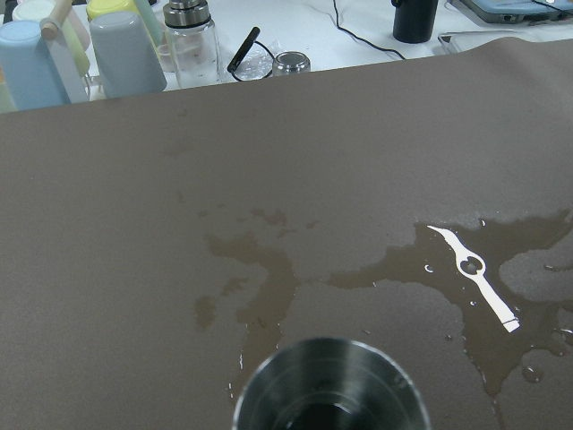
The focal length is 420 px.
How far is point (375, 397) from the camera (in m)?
0.120
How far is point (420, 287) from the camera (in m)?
0.265
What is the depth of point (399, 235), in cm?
29.6
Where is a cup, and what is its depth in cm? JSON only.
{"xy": [323, 382], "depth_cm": 12.7}
